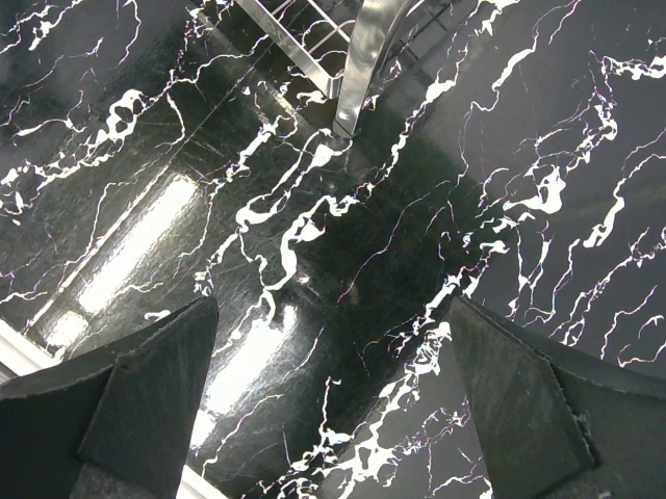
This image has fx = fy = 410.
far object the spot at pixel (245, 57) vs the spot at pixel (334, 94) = the spot at pixel (245, 57)
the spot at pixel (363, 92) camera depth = 24.8 cm
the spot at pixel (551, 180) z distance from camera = 33.4 cm
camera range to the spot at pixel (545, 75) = 33.8 cm
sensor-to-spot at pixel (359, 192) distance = 32.6 cm
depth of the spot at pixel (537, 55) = 33.8 cm
